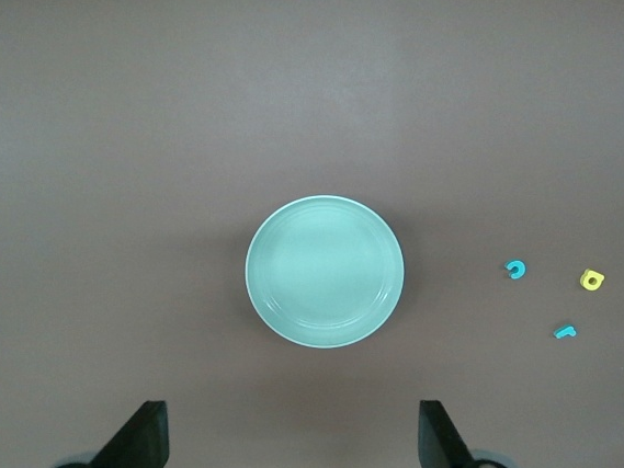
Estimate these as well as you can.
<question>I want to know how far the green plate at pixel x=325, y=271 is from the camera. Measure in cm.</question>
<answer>54.6 cm.</answer>
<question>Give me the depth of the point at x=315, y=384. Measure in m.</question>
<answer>0.582 m.</answer>
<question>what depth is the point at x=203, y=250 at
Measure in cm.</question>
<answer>55.0 cm.</answer>
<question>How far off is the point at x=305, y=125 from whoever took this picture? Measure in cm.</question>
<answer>51.9 cm.</answer>
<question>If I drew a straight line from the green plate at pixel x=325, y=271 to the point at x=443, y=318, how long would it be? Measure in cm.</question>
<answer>17.2 cm.</answer>
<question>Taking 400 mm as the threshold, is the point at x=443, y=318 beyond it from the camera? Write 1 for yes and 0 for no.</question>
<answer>1</answer>
